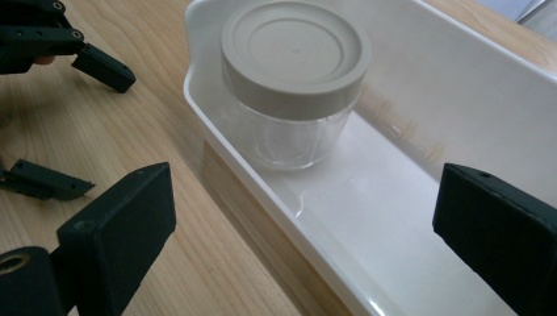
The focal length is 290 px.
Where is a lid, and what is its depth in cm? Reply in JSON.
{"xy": [296, 52], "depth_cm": 15.2}
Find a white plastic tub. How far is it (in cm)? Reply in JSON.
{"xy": [457, 105], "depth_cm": 18.8}
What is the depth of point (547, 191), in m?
0.170
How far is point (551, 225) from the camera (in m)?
0.060
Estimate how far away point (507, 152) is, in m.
0.177
